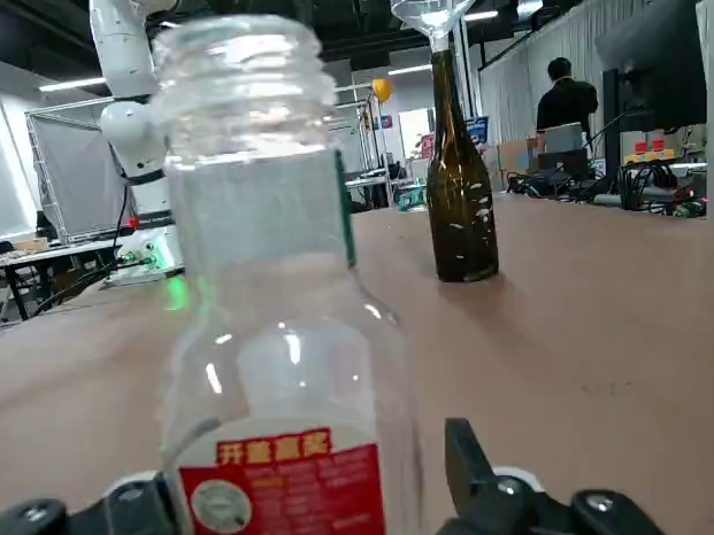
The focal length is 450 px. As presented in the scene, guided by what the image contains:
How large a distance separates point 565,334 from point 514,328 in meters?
0.045

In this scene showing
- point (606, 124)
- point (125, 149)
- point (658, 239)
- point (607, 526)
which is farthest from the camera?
point (606, 124)

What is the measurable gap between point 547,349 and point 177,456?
33.1cm

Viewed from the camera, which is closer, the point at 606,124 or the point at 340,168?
the point at 340,168

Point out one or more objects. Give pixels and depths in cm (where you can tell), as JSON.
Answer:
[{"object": "person", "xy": [561, 97]}, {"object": "drink", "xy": [285, 339], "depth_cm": 10.7}]

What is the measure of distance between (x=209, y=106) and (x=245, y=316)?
0.050 m

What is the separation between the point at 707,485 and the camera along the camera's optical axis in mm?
205

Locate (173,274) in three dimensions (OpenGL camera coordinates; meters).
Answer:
(-0.429, -0.018, -1.040)

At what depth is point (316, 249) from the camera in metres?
0.112

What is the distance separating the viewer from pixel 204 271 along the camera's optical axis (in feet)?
0.367

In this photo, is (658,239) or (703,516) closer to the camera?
(703,516)

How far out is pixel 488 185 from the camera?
0.580m

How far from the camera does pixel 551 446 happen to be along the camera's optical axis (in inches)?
9.79

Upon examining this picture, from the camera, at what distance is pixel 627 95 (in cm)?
128.3

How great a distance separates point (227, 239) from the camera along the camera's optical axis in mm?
108

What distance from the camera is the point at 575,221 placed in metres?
0.865

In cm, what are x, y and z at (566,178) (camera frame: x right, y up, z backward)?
(63.8, 27.2, -134.6)

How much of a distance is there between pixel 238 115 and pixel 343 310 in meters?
0.053
